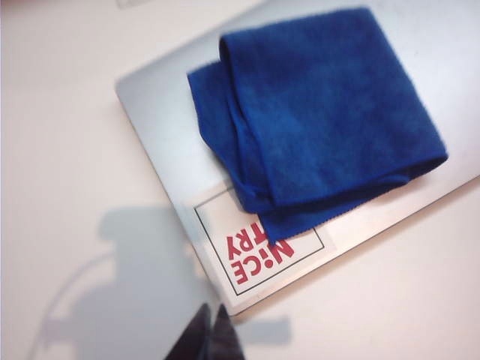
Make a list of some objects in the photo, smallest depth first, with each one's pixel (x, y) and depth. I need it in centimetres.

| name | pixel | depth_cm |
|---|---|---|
| blue cloth | [310, 120] | 26.6 |
| silver laptop | [440, 52] | 29.5 |

